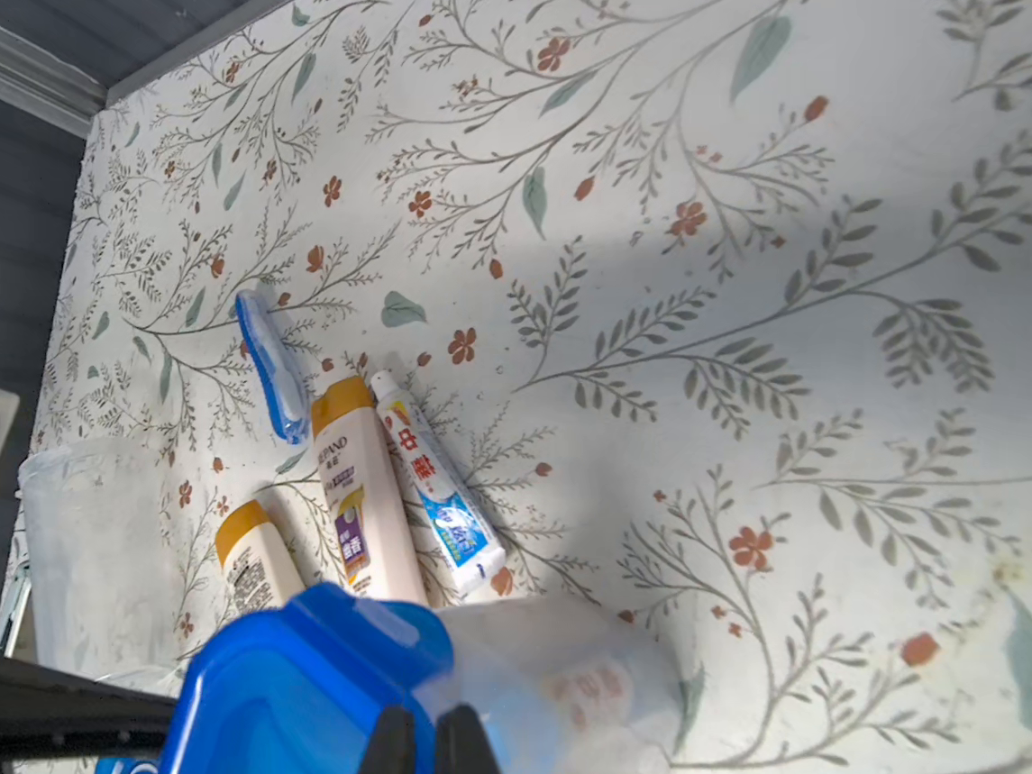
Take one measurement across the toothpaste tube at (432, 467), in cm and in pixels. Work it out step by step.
Physical size ≈ 10.0 cm
Opposite edges: (390, 375), (486, 581)
Apparent size = sqrt((486 - 390)^2 + (581 - 375)^2) = 227 px
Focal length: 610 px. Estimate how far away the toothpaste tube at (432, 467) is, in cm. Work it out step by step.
Depth = focal length * physical size / apparent size = 610 * 10.0 / 227 = 26.9 cm
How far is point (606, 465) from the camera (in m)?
0.238
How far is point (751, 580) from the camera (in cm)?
20.1
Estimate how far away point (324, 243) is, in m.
0.365
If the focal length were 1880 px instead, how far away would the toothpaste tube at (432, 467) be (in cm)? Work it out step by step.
Depth = focal length * physical size / apparent size = 1880 * 10.0 / 227 = 82.8 cm
